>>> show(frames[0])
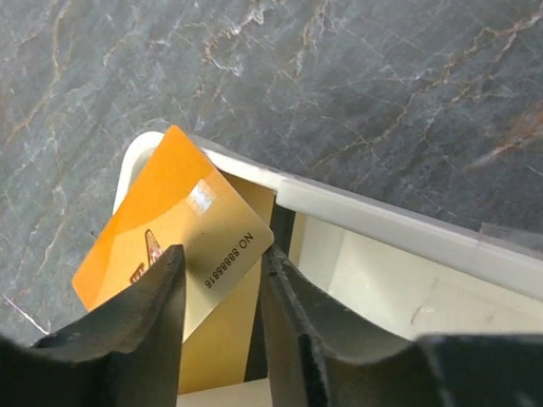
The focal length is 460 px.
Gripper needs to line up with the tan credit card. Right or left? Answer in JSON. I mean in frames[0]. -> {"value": "left"}
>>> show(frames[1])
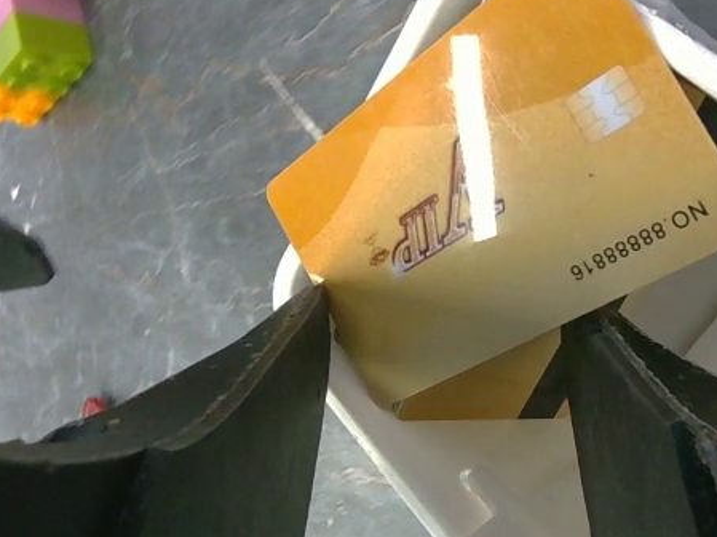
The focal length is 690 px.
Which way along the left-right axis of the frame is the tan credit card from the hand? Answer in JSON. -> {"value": "right"}
